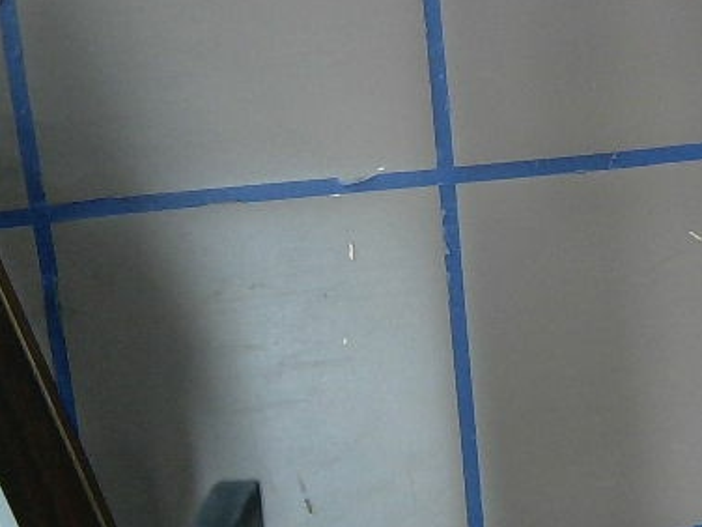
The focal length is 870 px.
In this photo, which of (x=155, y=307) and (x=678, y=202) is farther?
(x=155, y=307)

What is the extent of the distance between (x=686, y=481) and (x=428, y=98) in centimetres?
27.9

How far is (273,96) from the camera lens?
509 millimetres

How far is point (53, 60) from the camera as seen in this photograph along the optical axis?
0.518 metres

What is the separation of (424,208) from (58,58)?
8.71 inches

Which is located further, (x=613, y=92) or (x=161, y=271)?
(x=161, y=271)

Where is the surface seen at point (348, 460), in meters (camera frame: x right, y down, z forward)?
(-0.002, 0.119, 0.529)

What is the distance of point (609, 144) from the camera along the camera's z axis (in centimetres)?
49.5

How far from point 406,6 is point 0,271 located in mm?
274

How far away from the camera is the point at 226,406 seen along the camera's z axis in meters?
0.531

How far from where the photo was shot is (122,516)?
1.783ft

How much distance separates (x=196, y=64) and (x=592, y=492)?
0.343 meters

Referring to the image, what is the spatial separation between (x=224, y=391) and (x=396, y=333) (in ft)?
0.353

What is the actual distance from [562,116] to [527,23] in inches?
2.21

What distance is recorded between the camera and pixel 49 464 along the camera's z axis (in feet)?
1.637

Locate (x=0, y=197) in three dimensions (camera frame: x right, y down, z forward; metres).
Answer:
(-0.198, -0.037, 0.528)

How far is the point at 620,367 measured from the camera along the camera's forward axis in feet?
1.668

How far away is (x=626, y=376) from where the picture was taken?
509mm

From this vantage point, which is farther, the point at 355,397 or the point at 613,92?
the point at 355,397

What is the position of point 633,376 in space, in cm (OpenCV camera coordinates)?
(16.9, 6.8, 50.8)

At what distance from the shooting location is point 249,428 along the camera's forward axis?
1.745 feet
